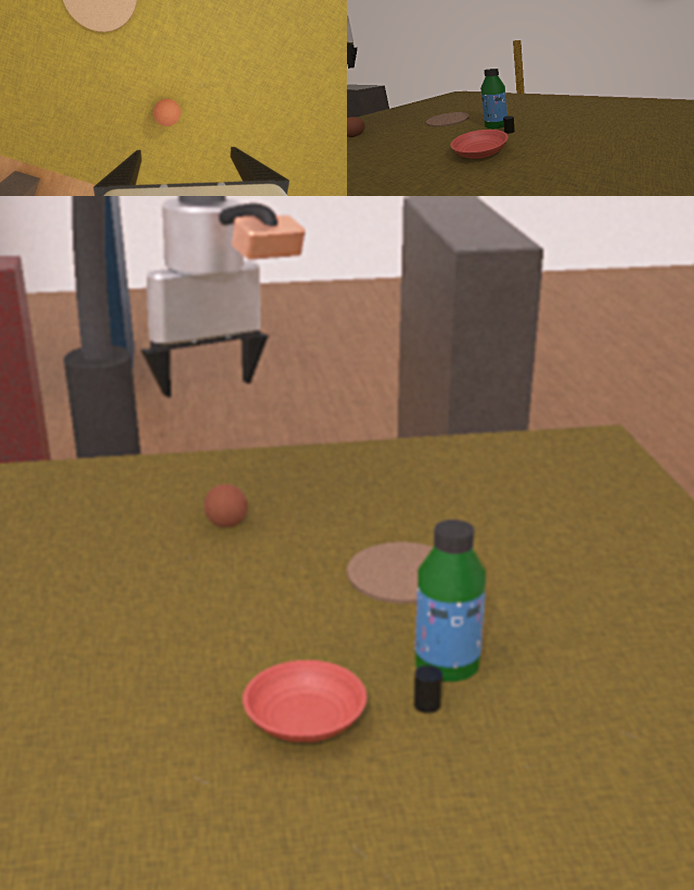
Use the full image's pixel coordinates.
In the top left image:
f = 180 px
- the surface at (7,8) distance to camera (mm): 247
- the ball at pixel (167,112) camera depth (mm): 255
- depth reading for the surface at (244,73) (mm): 292
